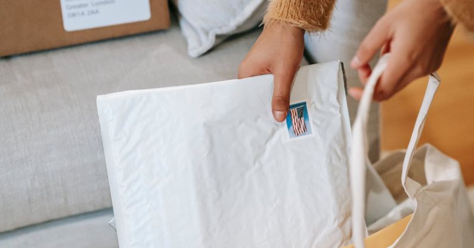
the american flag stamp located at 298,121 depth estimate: 47.8 cm.
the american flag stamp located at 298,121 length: 2.4 cm.
